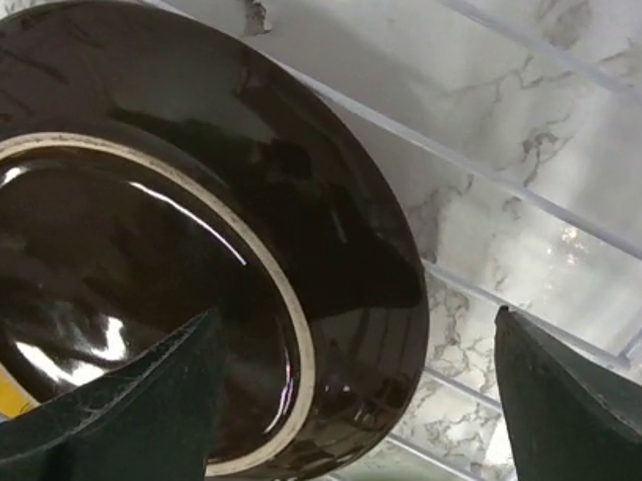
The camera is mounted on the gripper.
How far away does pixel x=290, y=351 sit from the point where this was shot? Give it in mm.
147
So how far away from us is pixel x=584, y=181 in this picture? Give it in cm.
15.3
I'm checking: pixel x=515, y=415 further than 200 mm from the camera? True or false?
False
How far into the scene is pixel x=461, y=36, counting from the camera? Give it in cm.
14.6
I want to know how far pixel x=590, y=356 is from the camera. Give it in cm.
17.7
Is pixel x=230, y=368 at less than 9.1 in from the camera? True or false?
True
